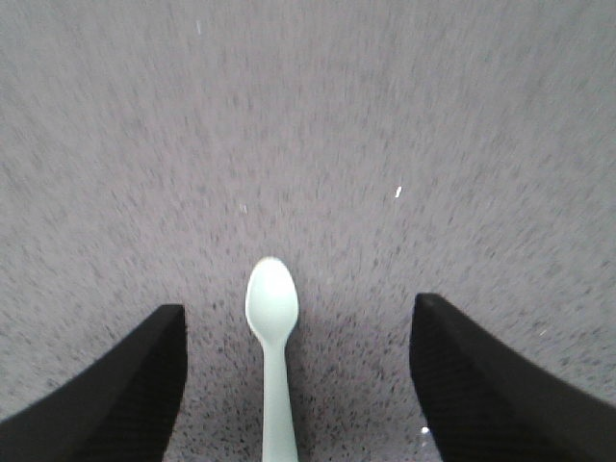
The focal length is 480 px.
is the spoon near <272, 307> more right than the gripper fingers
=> No.
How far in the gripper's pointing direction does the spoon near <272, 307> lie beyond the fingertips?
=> 16.2 centimetres.
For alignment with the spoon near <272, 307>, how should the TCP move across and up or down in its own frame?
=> Left by 1.2 centimetres, down by 9.8 centimetres.
